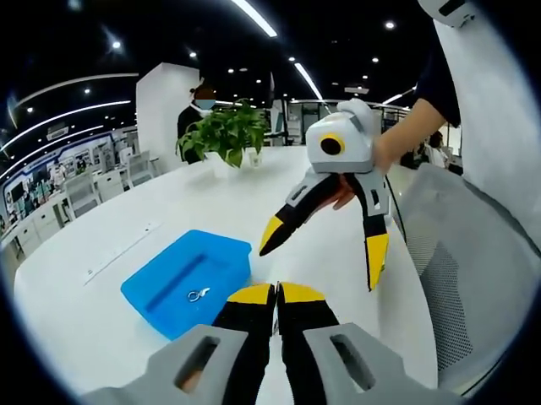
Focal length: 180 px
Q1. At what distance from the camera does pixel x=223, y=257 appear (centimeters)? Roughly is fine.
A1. That's 27 cm.

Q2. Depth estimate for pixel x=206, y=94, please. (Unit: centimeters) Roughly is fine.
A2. Around 138 cm.

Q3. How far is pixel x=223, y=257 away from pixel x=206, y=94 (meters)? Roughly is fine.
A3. Around 1.68 m, point to point.

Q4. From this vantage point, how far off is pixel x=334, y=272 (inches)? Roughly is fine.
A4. 10 in, roughly.

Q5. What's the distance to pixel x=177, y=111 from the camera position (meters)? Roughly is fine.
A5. The camera is 2.63 m from pixel x=177, y=111.

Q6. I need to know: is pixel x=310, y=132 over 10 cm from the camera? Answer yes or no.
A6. Yes.

